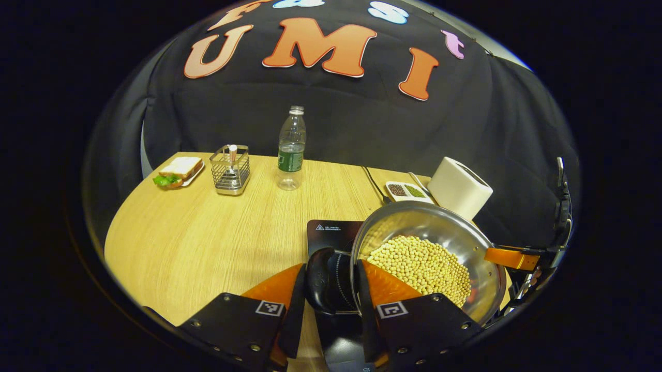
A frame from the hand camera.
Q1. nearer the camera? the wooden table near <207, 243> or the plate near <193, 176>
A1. The wooden table is closer.

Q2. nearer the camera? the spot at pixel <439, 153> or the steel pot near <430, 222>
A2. The steel pot near <430, 222> is closer.

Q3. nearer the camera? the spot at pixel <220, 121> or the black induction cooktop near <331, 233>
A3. The black induction cooktop near <331, 233> is closer.

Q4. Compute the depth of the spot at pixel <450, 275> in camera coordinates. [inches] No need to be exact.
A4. Depth: 7 in.

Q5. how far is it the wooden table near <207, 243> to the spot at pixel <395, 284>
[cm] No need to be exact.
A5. That's roughly 31 cm.

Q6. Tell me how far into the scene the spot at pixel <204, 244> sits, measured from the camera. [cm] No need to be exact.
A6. It's roughly 22 cm from the lens.

